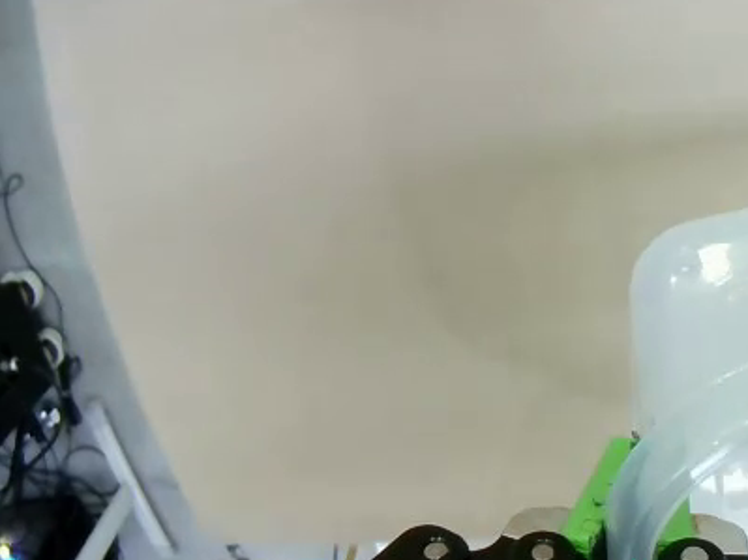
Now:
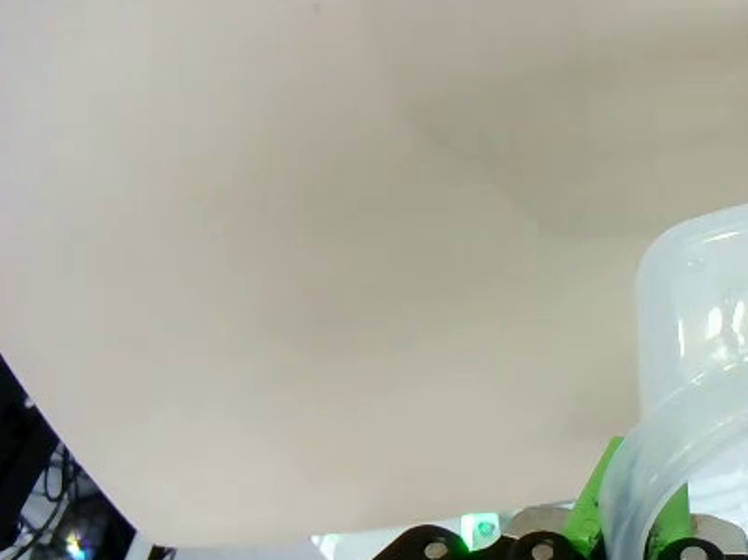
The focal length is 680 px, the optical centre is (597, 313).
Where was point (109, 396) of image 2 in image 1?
[246, 282]
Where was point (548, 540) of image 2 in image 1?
on the gripper
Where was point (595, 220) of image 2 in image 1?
out of view
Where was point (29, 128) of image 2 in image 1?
out of view
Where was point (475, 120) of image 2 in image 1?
out of view
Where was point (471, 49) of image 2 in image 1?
out of view
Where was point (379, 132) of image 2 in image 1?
out of view
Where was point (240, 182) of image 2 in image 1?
out of view
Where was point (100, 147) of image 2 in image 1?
out of view
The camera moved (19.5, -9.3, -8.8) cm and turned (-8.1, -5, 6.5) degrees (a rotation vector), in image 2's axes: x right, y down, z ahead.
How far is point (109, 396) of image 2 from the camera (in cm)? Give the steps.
In image 1: (246, 282)
Lens distortion: too large to triangulate
Depth ≈ 37.5 cm
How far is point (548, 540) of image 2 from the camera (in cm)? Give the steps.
In image 1: it moves with the camera, so can't triangulate
Depth ≈ 11.7 cm
